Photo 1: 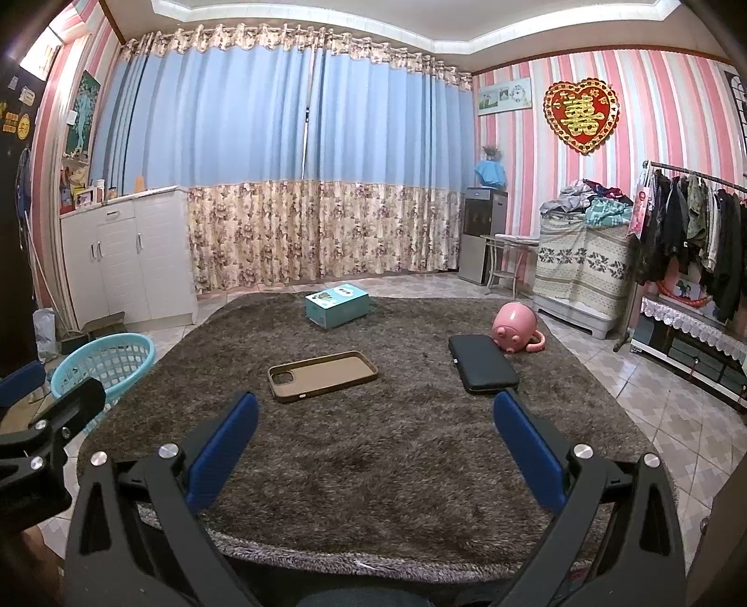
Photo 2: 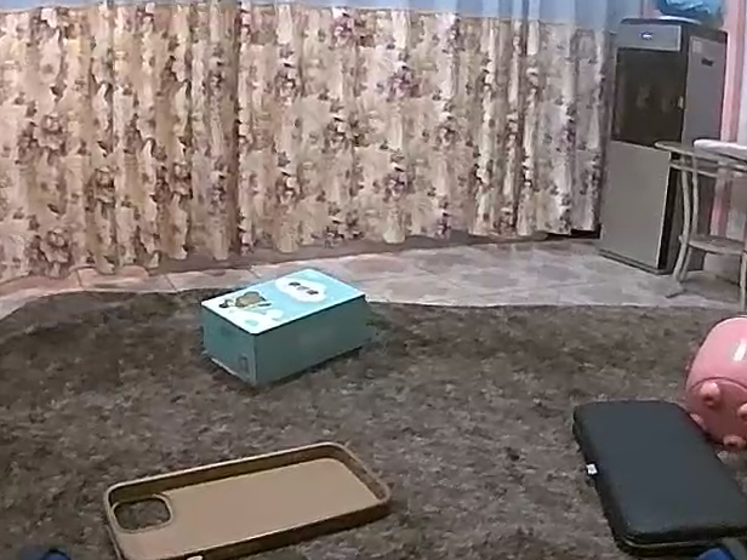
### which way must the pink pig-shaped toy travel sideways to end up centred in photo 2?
left

